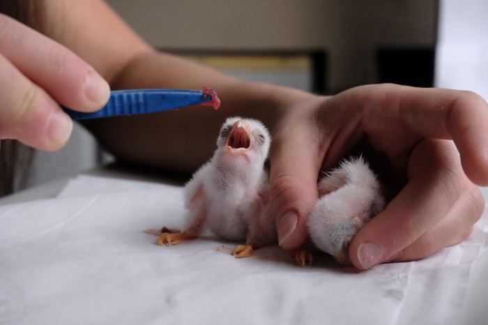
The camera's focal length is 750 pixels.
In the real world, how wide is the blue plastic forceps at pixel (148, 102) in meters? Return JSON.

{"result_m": 0.010}

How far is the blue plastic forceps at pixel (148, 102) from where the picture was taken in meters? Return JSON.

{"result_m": 0.321}

